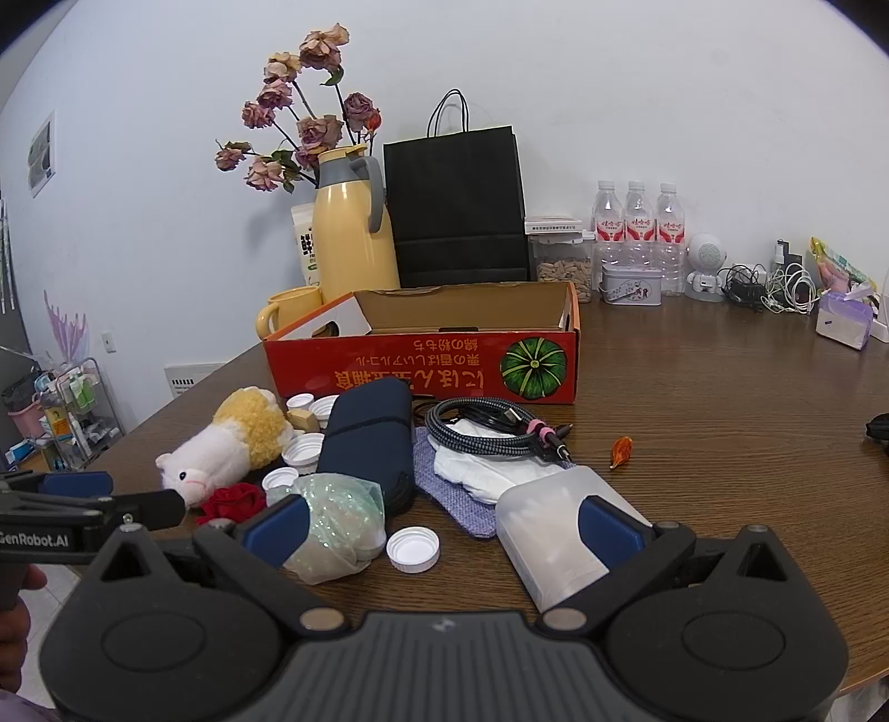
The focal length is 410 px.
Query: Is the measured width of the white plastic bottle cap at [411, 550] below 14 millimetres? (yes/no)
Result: no
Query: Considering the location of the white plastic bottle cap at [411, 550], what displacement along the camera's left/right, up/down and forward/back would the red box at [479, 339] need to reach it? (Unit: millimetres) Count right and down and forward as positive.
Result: -48, +137, -132
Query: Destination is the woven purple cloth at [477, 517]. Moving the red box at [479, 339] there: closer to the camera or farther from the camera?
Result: closer
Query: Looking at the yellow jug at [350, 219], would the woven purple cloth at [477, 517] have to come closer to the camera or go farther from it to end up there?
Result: farther
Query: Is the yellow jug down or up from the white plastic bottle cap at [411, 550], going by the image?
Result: up
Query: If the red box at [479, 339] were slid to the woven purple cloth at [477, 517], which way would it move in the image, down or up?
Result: down
